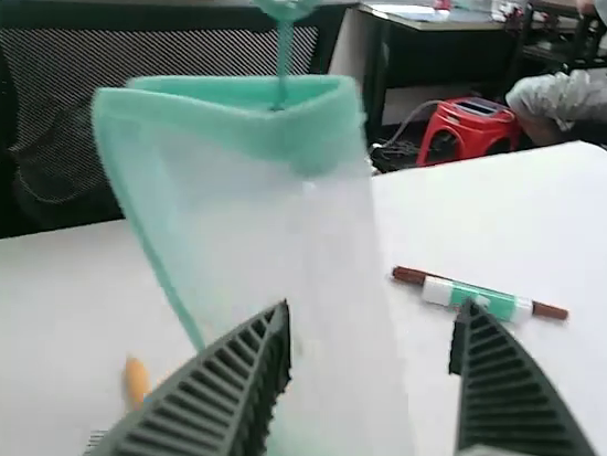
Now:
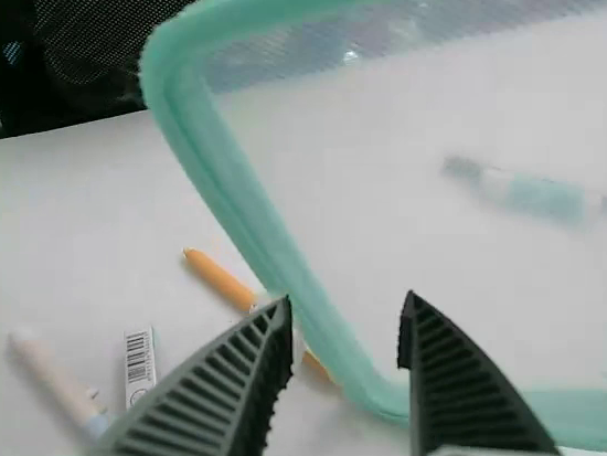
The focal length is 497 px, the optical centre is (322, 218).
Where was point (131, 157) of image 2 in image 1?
[93, 264]
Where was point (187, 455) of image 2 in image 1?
on the gripper
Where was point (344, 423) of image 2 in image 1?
out of view
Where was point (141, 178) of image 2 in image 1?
[101, 284]
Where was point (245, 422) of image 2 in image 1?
on the gripper
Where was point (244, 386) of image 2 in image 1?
on the gripper
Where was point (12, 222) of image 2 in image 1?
out of view
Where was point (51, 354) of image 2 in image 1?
out of view
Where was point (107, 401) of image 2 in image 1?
out of view
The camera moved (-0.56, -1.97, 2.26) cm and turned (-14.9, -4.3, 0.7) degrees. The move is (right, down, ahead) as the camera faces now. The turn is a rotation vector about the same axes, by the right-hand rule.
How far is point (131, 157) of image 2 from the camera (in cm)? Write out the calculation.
Match in image 1: (93, 264)
Lens distortion: small
Corrected for the turn = (93, 264) rotated by (14.9, 4.3, -0.7) degrees = (135, 137)
Shift in y = 137 - 157 = -20 px
Pixels from centre = 137 - 218 = -81 px
Depth = (focal length * move down - pixels from centre * move ahead) / shift = (497 * (-1.97) - (-81) * 2.26) / (-20) = (-979.09 - (-183.06)) / (-20) = -796.03 / (-20) = 39.8 cm
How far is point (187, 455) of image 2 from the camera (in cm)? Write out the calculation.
Match in image 1: it moves with the camera, so can't triangulate
Estimated depth ≈ 8.3 cm
